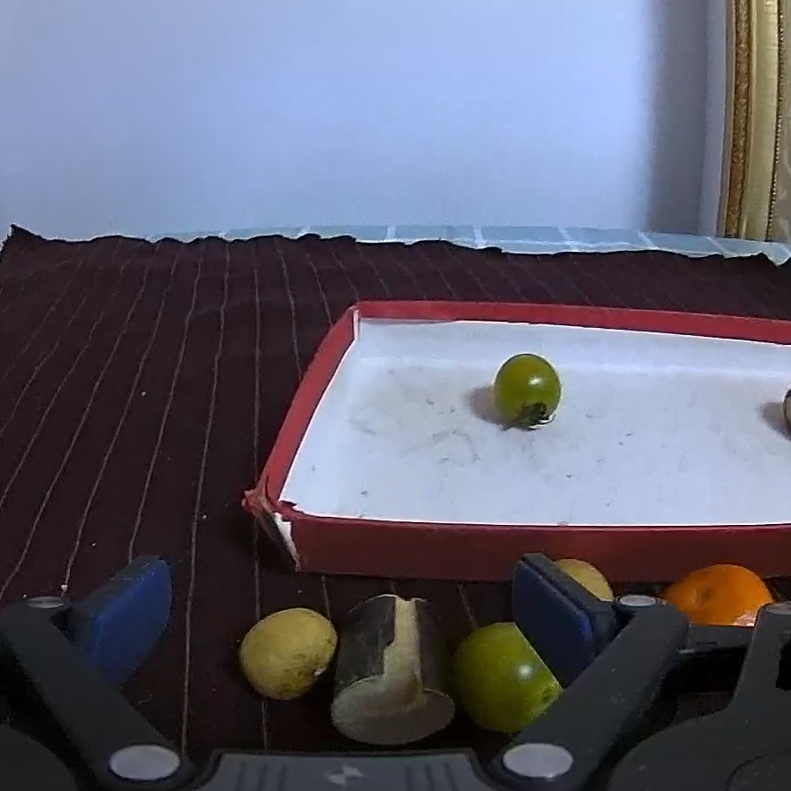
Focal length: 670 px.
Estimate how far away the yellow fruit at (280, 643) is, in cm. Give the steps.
True span ≈ 2.5 cm
Endpoints: (257, 620), (317, 680)
Apparent span = √((317 − 257)² + (680 − 620)²) = 85 px
Distance from the camera = focal length × true span ÷ apparent span = 670 × 2.5 ÷ 85 = 19.7 cm
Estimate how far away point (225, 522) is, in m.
0.271
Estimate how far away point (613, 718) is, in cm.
6.6
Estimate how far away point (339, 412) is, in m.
0.336
